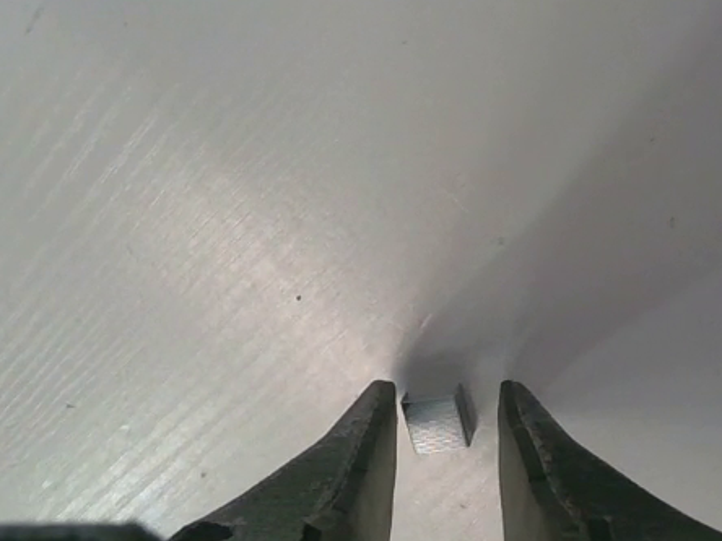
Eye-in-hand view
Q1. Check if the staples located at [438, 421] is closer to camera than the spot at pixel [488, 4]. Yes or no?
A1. no

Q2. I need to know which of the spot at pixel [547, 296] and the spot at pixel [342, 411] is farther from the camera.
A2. the spot at pixel [342, 411]

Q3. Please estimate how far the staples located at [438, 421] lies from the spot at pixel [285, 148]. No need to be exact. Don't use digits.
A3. six centimetres

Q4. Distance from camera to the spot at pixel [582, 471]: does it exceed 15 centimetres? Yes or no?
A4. no

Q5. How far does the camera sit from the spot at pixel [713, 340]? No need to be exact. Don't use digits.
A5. thirteen centimetres

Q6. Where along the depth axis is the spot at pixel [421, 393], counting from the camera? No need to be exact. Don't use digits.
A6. fifteen centimetres

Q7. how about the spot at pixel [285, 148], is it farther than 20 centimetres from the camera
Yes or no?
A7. no

